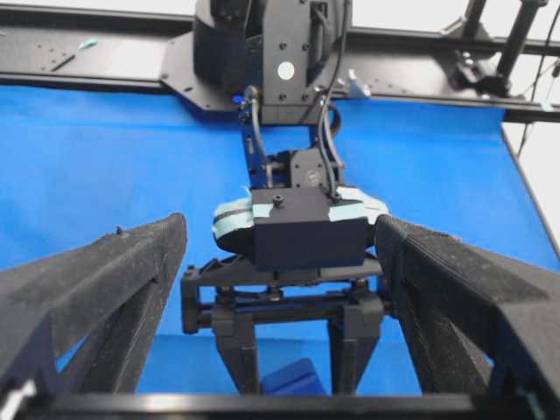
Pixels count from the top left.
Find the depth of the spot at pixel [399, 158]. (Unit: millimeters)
622 mm
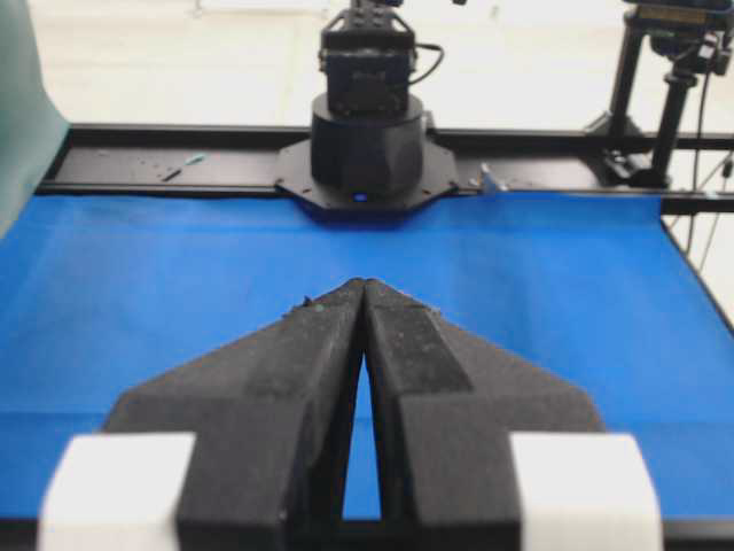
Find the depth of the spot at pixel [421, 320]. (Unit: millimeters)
128 mm
